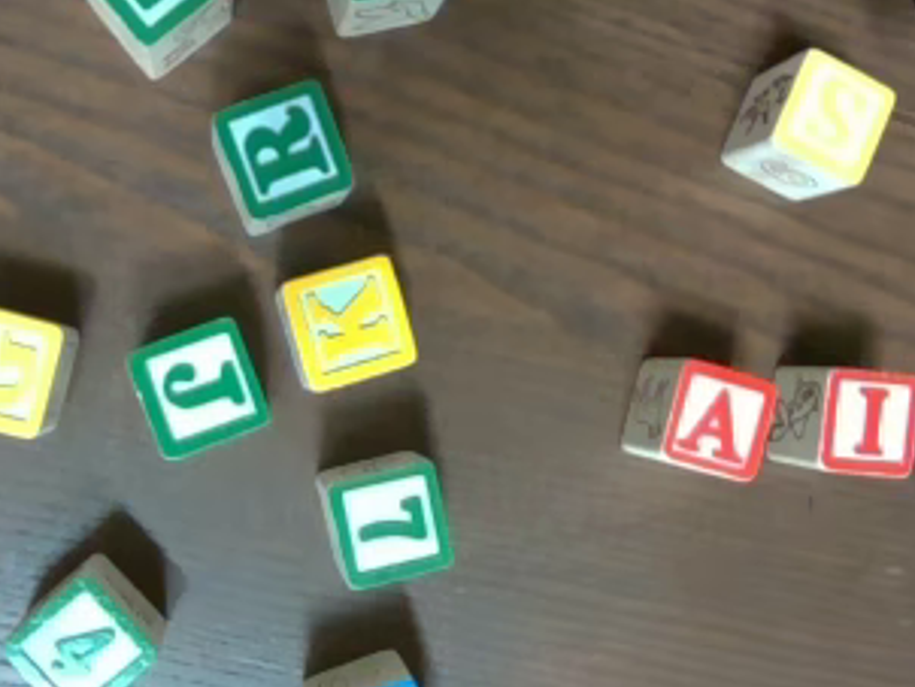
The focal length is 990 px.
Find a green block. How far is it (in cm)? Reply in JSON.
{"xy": [201, 388], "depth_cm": 25.5}
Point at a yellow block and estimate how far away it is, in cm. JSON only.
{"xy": [340, 307], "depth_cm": 25.8}
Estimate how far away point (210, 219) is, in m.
0.28
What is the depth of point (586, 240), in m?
0.30
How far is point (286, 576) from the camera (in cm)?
29.1
